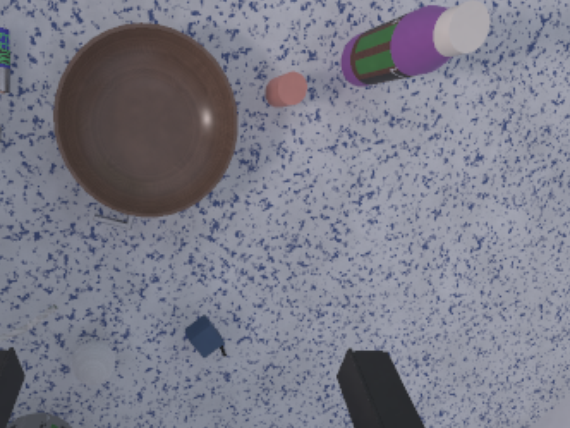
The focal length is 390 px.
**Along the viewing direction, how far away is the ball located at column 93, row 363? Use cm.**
approx. 30.3 centimeters

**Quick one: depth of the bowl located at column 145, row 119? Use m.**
approx. 0.321 meters

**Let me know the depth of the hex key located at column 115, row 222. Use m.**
approx. 0.322 meters

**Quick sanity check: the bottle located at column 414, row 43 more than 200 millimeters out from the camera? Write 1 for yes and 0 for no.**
1

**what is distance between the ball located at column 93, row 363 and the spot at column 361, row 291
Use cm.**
approx. 29.0 centimeters

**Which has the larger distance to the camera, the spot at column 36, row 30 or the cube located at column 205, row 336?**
the cube located at column 205, row 336

